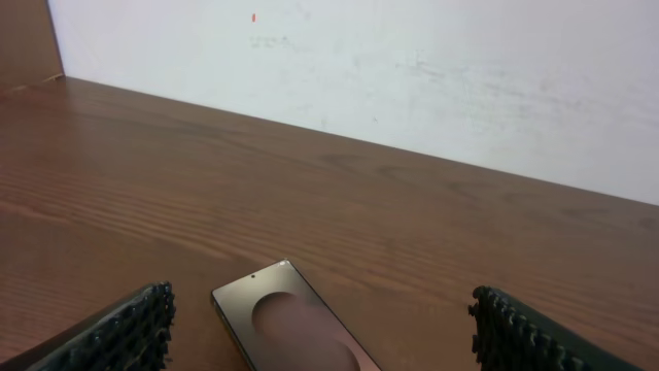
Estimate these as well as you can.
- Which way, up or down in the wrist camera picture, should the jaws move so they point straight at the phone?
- Down, toward the phone.
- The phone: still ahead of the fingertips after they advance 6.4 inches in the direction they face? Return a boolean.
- False
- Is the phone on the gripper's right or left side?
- The phone? left.
